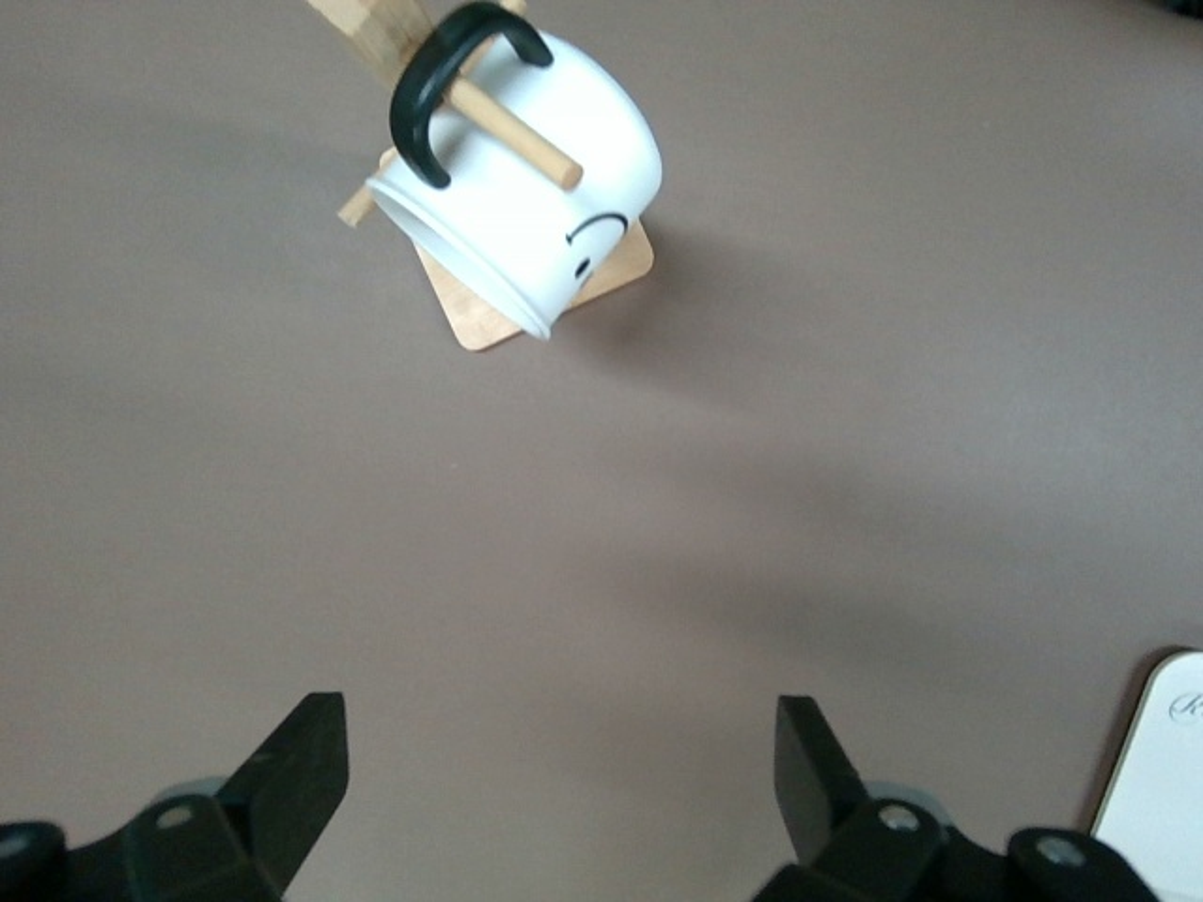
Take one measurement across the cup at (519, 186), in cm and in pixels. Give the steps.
True span ≈ 10.2 cm
Opposite edges: (449, 269), (612, 77)
Span in pixels = √((612 - 449)² + (269 - 77)²) = 252 px
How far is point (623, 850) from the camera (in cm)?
60.7
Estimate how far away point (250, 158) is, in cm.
55.0
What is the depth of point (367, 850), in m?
0.615
